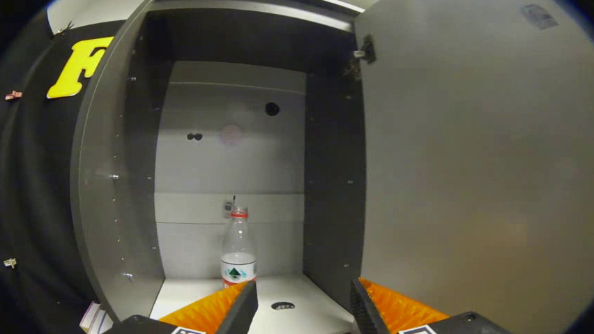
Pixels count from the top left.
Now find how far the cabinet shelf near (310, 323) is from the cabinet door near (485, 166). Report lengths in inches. Around 14.5 inches, point to point.
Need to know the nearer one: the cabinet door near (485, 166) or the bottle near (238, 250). The cabinet door sits closer.
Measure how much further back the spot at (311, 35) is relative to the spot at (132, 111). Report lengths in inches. Just about 2.8 inches.
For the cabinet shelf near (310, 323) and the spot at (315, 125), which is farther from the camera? That would be the spot at (315, 125).
